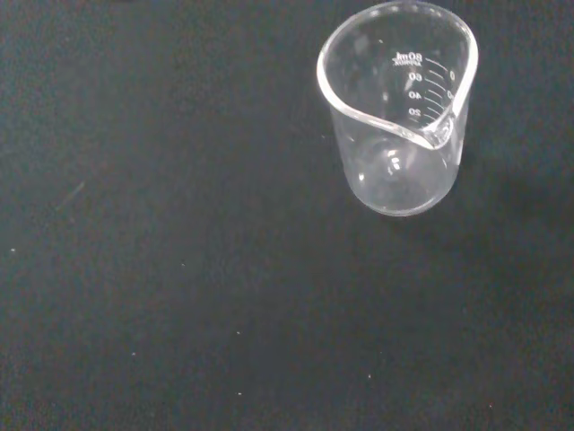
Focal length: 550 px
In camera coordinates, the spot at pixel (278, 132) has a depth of 11 inches.
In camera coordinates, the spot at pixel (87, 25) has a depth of 14 inches.
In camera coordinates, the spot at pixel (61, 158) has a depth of 12 inches.
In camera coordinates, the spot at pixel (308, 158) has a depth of 11 inches.
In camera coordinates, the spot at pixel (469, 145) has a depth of 10 inches.
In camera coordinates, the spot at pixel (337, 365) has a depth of 9 inches.
